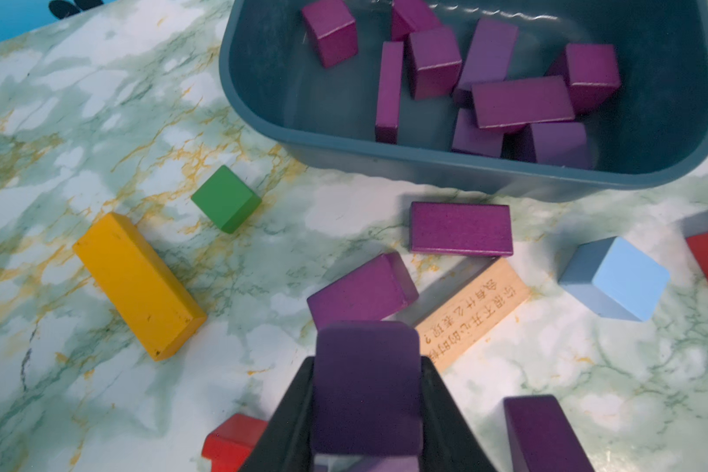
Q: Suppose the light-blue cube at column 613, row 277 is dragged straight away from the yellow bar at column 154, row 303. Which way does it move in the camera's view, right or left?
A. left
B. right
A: B
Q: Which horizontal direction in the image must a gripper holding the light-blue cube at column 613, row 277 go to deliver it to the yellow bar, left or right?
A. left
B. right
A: A
